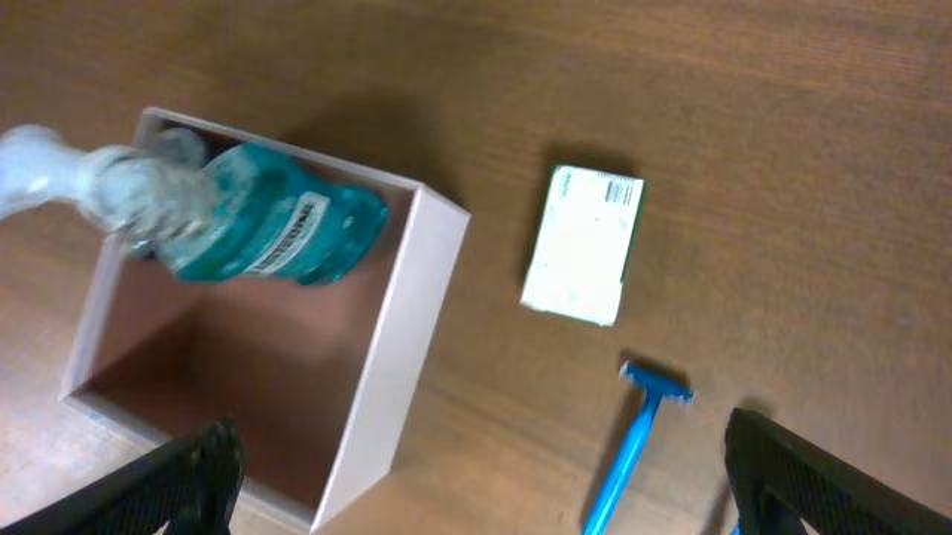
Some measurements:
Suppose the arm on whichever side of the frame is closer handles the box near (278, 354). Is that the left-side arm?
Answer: yes
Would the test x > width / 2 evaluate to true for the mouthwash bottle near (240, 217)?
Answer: no
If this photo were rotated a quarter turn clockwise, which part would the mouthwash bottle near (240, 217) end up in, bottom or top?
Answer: top
